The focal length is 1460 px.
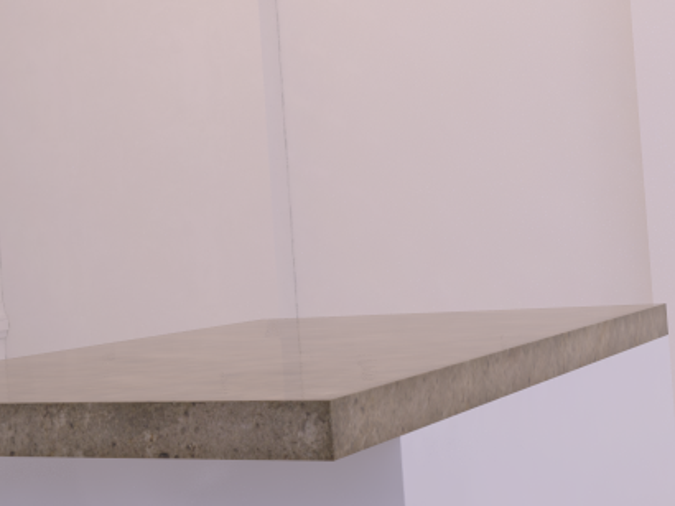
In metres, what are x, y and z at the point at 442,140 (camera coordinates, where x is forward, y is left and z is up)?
(4.83, -0.34, 0.37)

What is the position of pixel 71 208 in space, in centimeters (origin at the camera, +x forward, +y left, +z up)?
(526, 97, 16)

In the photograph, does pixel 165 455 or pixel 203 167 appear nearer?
pixel 165 455

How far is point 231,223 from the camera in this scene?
16.4 feet

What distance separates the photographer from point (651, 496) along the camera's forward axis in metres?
1.99

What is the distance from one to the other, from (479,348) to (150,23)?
380 centimetres

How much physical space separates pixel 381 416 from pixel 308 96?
3899 mm

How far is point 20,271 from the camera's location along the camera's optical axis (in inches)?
211

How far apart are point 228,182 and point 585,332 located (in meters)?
3.34

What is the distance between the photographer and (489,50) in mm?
4751

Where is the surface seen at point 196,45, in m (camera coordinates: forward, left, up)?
(5.03, 0.49, 0.72)

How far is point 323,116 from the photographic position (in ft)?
16.4

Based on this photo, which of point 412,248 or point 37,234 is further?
point 37,234

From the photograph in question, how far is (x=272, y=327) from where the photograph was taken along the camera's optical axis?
2153mm

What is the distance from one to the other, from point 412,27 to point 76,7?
1.26 m

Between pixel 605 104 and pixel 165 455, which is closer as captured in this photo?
pixel 165 455

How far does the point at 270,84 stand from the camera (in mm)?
4978

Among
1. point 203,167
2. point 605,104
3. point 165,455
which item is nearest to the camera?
point 165,455

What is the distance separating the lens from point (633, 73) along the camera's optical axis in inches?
180

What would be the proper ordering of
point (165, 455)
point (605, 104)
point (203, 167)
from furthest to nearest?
point (203, 167) → point (605, 104) → point (165, 455)

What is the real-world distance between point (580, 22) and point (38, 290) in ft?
7.11

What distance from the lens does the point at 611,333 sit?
1.86 m

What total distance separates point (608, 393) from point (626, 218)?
2.84 m
